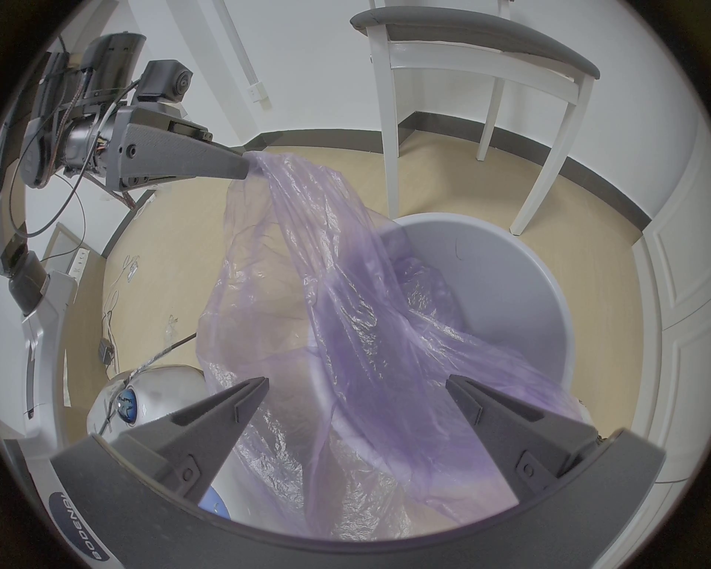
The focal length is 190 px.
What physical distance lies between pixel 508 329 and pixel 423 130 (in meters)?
0.941

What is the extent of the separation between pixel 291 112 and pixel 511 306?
1045 millimetres

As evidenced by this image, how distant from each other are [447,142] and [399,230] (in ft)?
2.597

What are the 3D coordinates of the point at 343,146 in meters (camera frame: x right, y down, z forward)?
(-0.051, -0.589, 0.712)

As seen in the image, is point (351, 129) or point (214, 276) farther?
point (351, 129)

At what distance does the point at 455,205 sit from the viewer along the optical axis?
0.488 meters

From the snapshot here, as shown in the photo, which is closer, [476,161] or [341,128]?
[476,161]

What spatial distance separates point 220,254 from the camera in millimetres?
578

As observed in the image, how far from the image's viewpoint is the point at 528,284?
14.9 cm

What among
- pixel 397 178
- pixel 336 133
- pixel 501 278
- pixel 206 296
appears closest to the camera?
pixel 501 278

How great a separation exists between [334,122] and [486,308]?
831mm

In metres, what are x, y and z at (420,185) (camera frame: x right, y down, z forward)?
(0.205, -0.312, 0.545)

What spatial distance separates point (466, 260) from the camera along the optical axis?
202 mm

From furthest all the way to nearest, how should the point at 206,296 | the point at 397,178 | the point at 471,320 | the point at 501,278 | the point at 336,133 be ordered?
the point at 336,133 > the point at 206,296 > the point at 397,178 > the point at 471,320 > the point at 501,278

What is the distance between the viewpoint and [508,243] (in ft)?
0.503

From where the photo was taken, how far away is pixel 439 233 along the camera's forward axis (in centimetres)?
18.8

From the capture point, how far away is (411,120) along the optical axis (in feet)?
2.156

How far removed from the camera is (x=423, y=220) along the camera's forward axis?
17.9cm

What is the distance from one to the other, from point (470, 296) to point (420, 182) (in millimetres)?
469

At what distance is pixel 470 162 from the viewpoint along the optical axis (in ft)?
1.865

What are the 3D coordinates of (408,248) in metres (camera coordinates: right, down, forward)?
(0.059, -0.040, 0.205)

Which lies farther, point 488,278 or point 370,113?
point 370,113

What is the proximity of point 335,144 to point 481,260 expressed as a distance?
0.823 m
